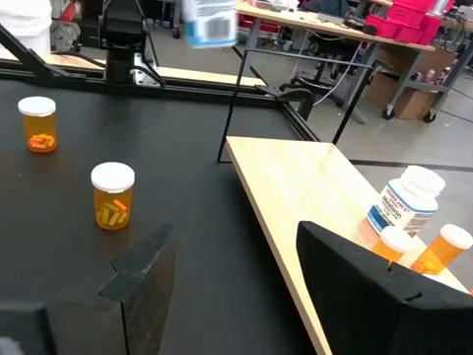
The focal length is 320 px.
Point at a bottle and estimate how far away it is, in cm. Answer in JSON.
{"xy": [406, 206], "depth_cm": 34.1}
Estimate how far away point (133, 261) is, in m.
0.074
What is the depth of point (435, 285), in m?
0.063
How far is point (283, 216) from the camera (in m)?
0.369
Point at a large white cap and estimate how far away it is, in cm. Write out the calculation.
Pixel: (454, 235)
Edge pixels: (442, 229), (472, 244)
Size in the image = √((472 - 442)² + (244 - 229)²) = 34 px
Actual size ≈ 3.0 cm
Distance = focal length × actual size / size in the image = 320 × 3.0 / 34 = 28.2 cm
